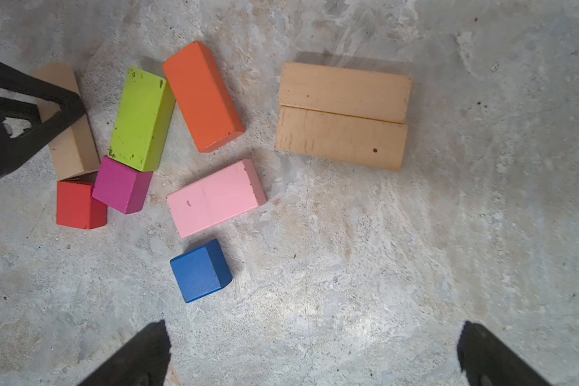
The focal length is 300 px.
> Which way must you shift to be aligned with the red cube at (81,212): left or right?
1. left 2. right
1
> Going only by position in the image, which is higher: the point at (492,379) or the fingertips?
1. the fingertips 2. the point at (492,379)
1
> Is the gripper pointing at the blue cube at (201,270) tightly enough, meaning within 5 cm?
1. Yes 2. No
2
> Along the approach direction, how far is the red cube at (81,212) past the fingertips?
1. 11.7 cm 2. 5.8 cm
1
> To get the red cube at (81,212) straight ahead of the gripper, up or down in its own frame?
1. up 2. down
2
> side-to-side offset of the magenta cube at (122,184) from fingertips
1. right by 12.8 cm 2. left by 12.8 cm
2
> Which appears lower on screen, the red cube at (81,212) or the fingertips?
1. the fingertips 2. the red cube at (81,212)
1
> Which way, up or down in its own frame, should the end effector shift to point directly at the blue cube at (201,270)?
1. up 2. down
2
